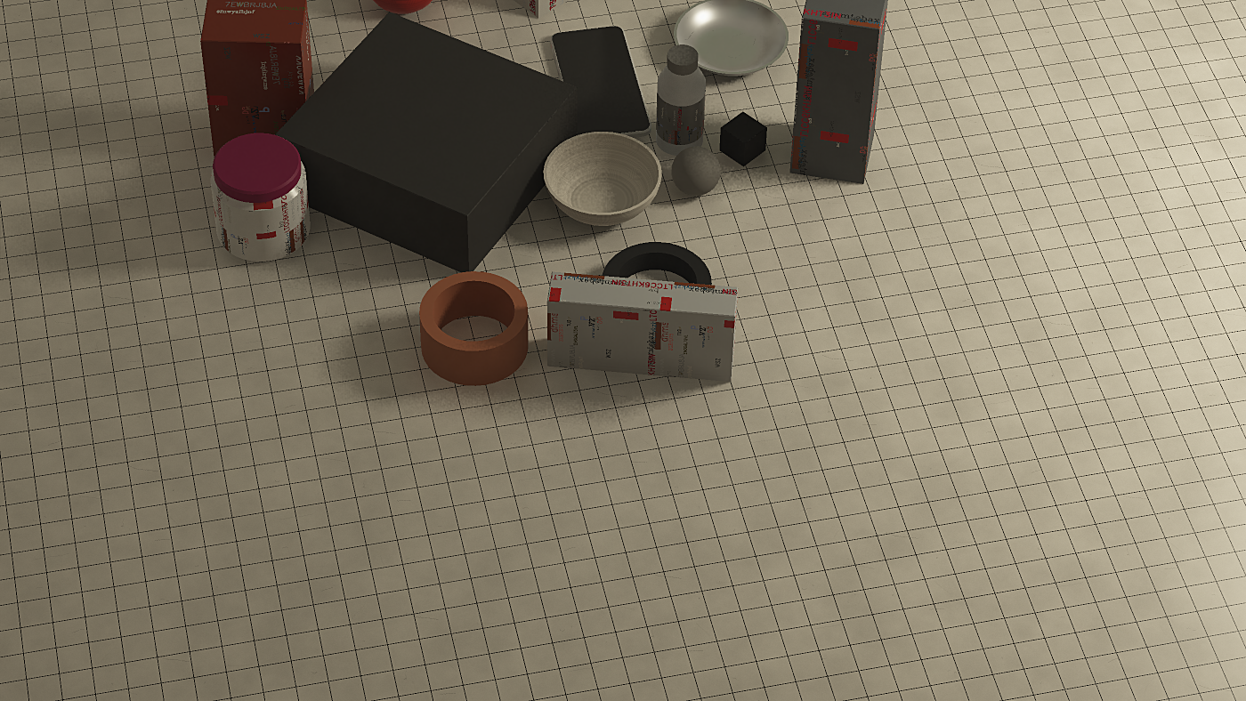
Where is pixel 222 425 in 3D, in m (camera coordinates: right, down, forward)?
(-0.364, 0.068, 2.814)

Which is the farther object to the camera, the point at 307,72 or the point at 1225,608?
the point at 307,72

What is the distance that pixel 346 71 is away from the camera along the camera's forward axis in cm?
301.2

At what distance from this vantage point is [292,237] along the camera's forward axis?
293.8 cm

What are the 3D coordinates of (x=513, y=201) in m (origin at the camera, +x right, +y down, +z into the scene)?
(-0.106, -0.143, 2.969)

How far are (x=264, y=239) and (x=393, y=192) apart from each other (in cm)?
13.1

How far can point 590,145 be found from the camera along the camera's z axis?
3023 mm

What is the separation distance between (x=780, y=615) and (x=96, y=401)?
0.663 m

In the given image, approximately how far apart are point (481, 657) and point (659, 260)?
1.592ft

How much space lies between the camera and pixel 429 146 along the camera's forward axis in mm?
2944

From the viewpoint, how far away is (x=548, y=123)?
297.3 centimetres

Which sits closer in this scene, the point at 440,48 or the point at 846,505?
the point at 846,505

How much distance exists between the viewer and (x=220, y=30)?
2938mm

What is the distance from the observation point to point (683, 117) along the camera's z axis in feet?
9.904

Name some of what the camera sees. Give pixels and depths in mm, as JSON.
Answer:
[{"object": "box", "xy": [641, 326], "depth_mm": 2814}, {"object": "bowl", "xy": [732, 36], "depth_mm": 3170}]

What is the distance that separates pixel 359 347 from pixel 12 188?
1.330ft

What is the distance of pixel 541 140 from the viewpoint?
9.756 ft
